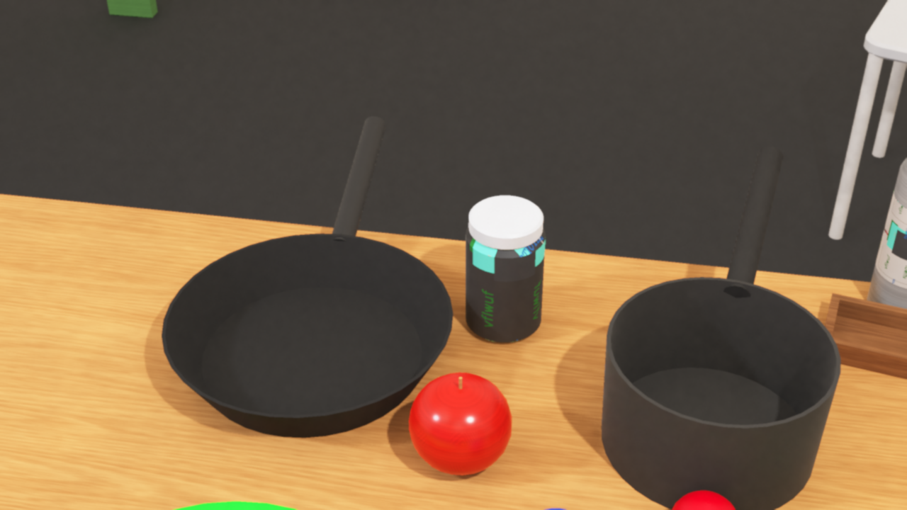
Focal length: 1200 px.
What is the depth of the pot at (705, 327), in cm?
90.0
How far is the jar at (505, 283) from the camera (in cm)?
102.9
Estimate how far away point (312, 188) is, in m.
2.723
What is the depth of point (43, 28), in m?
3.399
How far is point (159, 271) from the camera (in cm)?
111.9
